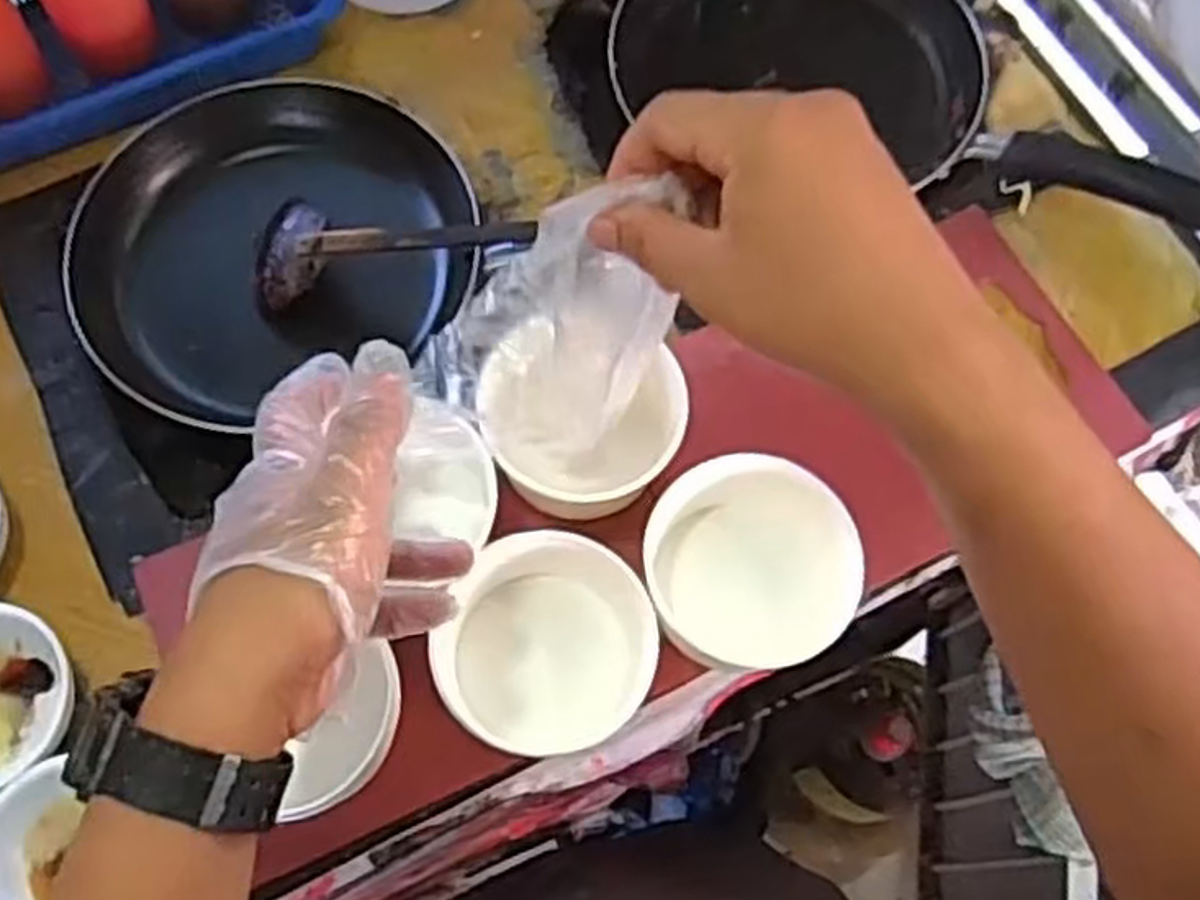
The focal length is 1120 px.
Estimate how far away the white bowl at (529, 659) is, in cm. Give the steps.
Opposite edges: (427, 644), (659, 644)
Physical size ~ 11.8 cm
Size in the image = 659 - 427 = 232 px
Depth = focal length * physical size / size in the image = 1120 * 11.8 / 232 = 57.0 cm
